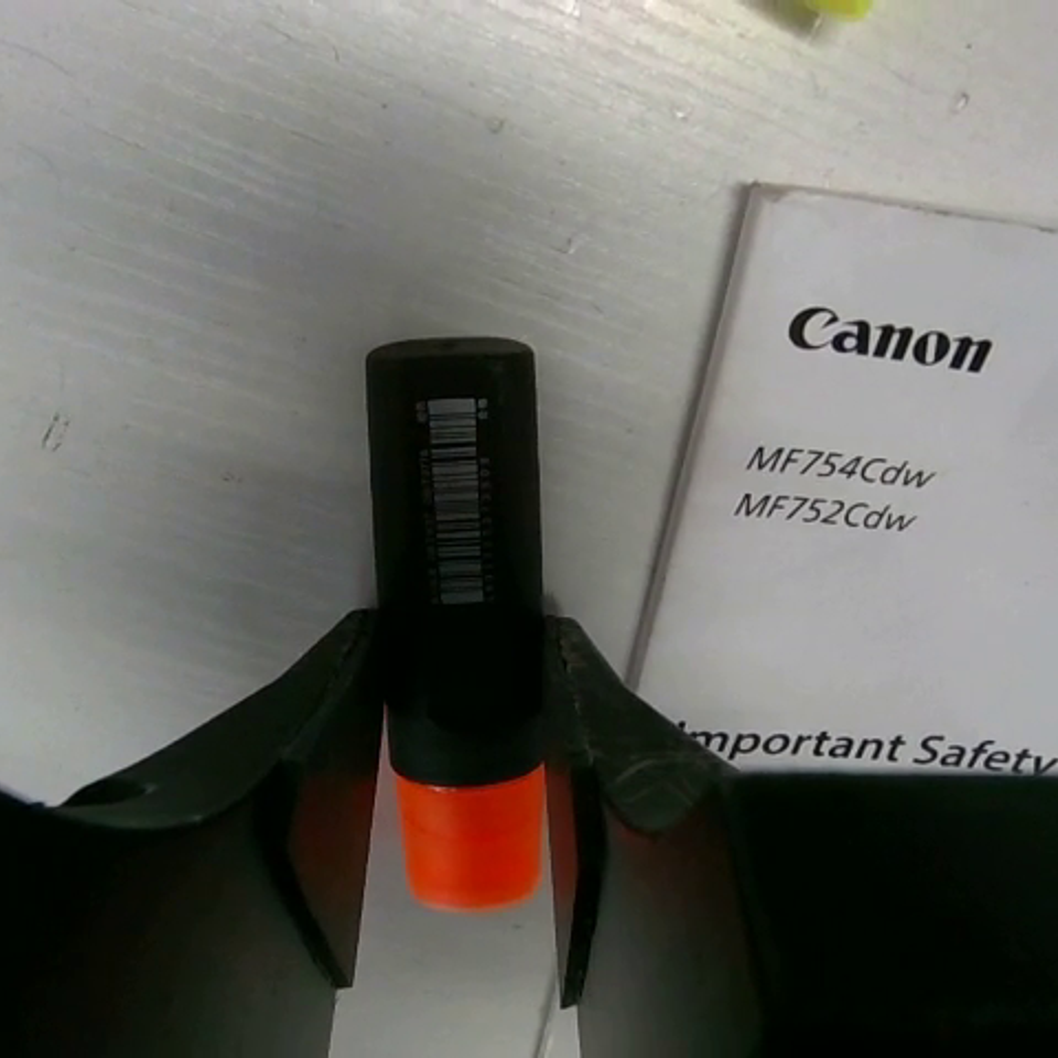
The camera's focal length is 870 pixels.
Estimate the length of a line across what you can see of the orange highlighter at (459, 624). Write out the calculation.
True size: about 2.6 cm
Opposite edges: (381, 628), (542, 621)
Size in the image = sqrt((542 - 381)^2 + (628 - 621)^2) = 161 px
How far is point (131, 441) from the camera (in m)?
0.131
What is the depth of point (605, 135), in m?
0.117
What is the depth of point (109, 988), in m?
0.056
